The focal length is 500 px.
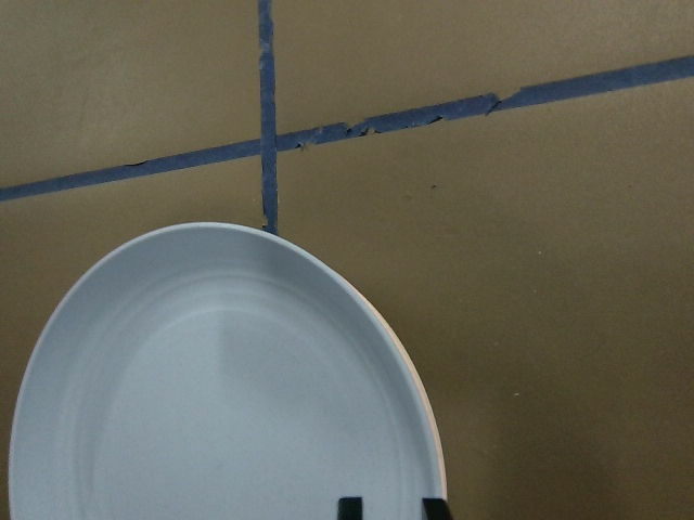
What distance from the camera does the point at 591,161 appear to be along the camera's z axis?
0.753 feet

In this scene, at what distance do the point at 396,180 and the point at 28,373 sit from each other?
8.76 inches

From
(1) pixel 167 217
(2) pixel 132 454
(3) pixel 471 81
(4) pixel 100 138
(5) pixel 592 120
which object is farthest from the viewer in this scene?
(4) pixel 100 138

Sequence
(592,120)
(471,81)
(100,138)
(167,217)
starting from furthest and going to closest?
(100,138)
(167,217)
(471,81)
(592,120)

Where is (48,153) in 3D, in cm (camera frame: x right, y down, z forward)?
(-21.3, -7.5, 35.5)

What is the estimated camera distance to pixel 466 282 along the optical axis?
0.24 meters

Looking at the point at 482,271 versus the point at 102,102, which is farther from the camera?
the point at 102,102

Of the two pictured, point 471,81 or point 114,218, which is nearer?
point 471,81

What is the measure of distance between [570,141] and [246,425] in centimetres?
20.9

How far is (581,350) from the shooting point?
221 millimetres

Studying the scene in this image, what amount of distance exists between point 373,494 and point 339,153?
6.74 inches

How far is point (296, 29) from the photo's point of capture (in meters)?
0.29

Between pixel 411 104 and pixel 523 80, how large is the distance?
56 millimetres

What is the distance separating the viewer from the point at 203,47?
12.51 inches

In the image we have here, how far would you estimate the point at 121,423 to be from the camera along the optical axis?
0.28 metres

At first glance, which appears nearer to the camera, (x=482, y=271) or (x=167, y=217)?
(x=482, y=271)

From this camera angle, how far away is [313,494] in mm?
234

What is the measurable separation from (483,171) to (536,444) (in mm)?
129

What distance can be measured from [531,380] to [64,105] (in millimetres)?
353

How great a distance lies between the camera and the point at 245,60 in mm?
305

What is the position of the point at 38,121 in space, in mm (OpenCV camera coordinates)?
(-225, -99, 363)

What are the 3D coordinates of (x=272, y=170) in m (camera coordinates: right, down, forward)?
(-0.043, -0.050, 0.287)

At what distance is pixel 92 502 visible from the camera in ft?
0.91
